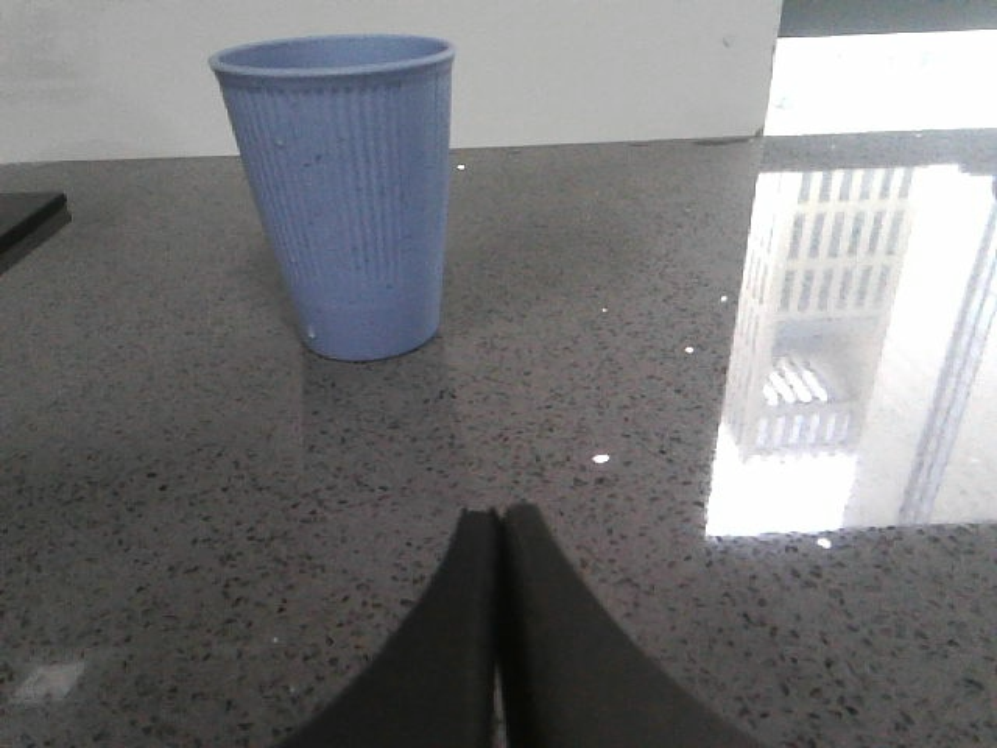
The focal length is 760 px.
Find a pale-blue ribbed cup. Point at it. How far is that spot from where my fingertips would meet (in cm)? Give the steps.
Where the fingertips would meet: at (508, 565), depth ≈ 11.7 cm
Pale-blue ribbed cup: at (340, 117), depth ≈ 23.6 cm
Forward = object depth - fingertip depth = 23.6 - 11.7 = 11.9 cm
Right of the fingertips ≈ -5.1 cm
Down from the fingertips ≈ -10.6 cm
Distance = sqrt(forward^2 + right^2 + down^2) = sqrt(11.9^2 + (-5.1)^2 + (-10.6)^2) = 16.7 cm
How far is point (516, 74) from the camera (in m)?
0.530
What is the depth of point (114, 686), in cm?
16.9
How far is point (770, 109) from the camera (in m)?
0.564
